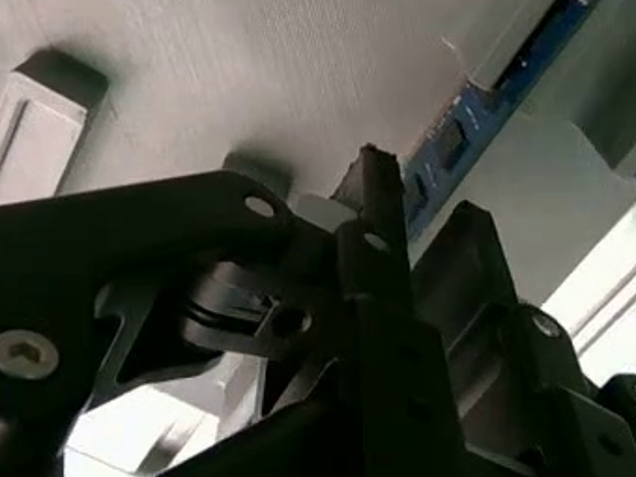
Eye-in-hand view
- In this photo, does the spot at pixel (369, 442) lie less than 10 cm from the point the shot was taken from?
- Yes
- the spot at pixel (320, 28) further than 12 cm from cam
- Yes
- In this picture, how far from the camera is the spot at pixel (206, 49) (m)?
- ~0.165 m
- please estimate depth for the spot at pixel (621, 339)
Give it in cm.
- ~20.3 cm
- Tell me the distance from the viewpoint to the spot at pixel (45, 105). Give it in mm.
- ~161 mm
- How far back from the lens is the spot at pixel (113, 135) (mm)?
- ~175 mm
